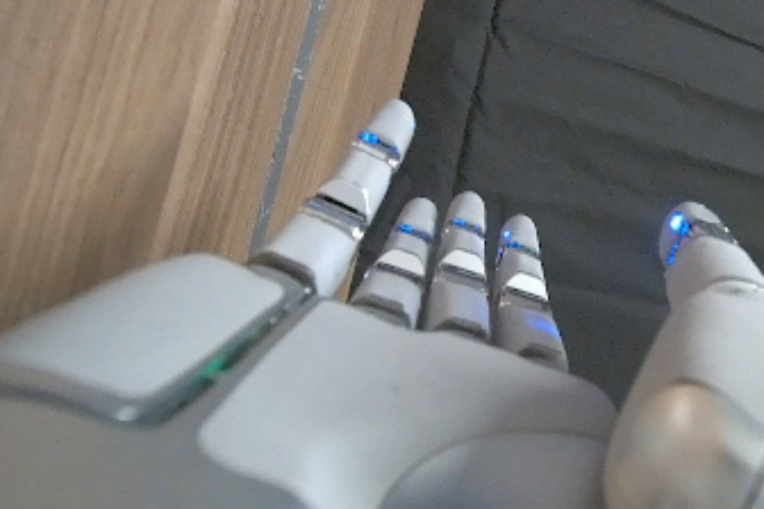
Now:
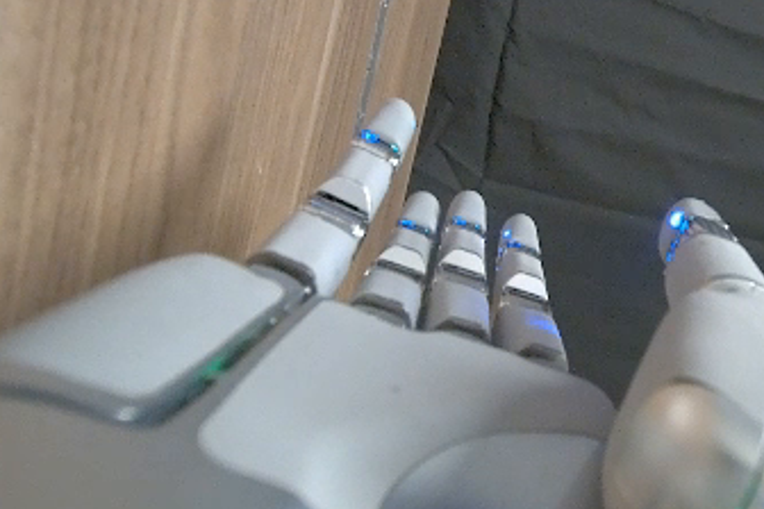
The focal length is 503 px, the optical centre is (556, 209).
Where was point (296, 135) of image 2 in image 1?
[124, 263]
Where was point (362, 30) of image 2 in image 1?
[259, 110]
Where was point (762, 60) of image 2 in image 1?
[748, 129]
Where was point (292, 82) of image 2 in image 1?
[106, 194]
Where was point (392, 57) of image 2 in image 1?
[316, 137]
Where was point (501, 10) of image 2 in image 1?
[466, 77]
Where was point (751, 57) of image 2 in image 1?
[736, 127]
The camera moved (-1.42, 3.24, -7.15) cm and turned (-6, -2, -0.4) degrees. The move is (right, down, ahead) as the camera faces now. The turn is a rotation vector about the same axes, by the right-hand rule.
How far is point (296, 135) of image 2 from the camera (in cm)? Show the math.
Match in image 1: (124, 263)
Lens distortion: small
With the camera's turn undone = (124, 263) rotated by (6, 2, 0.4) degrees = (156, 206)
Disparity in x = 156 - 296 = -140 px
Pixels from centre = 156 - 556 = -400 px
Depth = (focal length * move right - pixels from centre * move ahead) / disparity = (503 * (-1.42) - (-400) * (-7.15)) / (-140) = (-714.26 - 2860) / (-140) = -3574.26 / (-140) = 25.5 cm
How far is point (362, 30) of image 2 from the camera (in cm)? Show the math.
Match in image 1: (259, 110)
Lens distortion: small, but non-square pixels can throw off triangulation
Estimated depth: about 31.4 cm
